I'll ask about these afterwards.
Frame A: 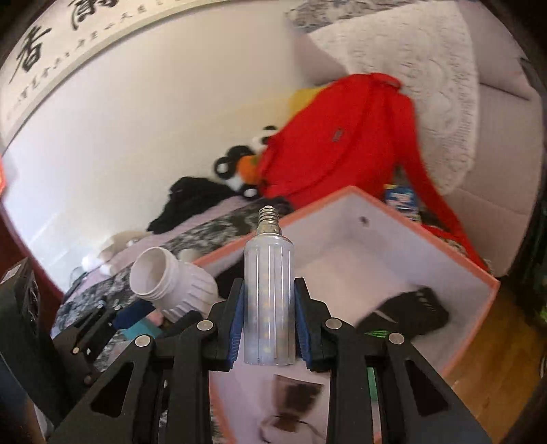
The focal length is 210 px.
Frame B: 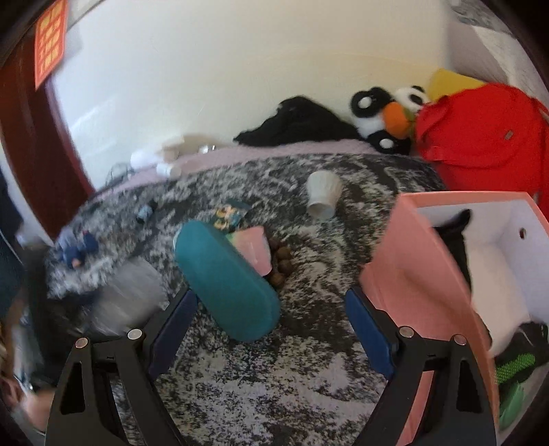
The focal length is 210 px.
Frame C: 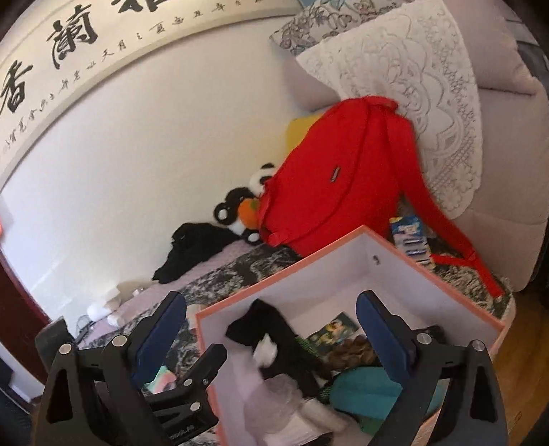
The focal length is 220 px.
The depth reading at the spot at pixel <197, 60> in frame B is 48.4 centimetres.
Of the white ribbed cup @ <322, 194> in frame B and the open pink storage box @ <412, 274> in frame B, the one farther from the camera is the white ribbed cup.
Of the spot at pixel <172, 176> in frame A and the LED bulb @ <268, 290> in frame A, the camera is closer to the LED bulb @ <268, 290> in frame A.
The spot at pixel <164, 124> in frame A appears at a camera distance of 66.3 centimetres.
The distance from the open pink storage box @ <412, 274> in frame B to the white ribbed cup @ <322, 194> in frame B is 19.5 centimetres.
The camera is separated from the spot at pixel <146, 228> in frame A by 82.6 centimetres.
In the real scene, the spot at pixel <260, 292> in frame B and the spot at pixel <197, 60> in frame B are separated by 71.0 centimetres, point to point.
